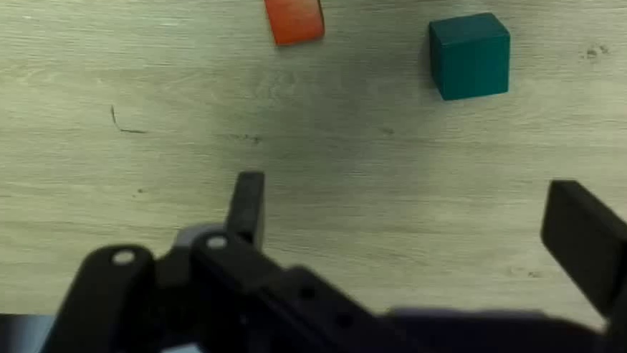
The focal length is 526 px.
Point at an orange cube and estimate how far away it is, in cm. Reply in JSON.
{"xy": [295, 11], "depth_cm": 40.3}
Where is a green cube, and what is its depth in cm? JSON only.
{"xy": [471, 58], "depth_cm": 38.9}
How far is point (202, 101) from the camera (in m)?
0.465
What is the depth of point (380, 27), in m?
0.428
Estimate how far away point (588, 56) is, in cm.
44.4
